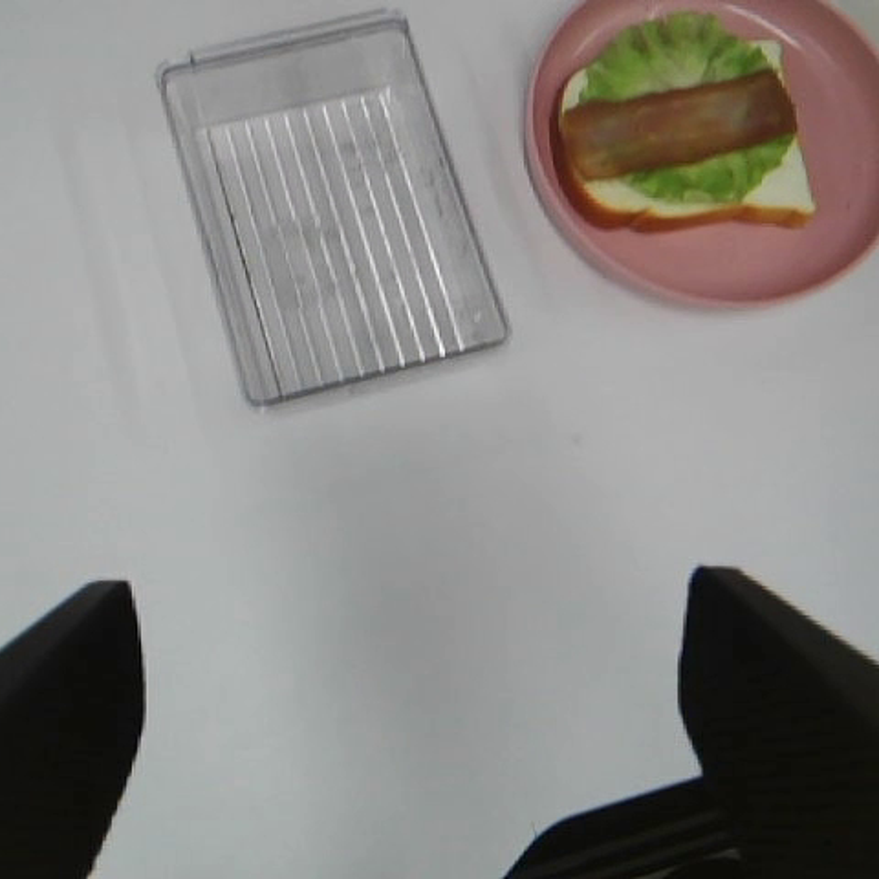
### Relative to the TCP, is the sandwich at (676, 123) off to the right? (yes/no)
Yes

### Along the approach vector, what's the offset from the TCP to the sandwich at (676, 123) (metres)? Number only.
0.402

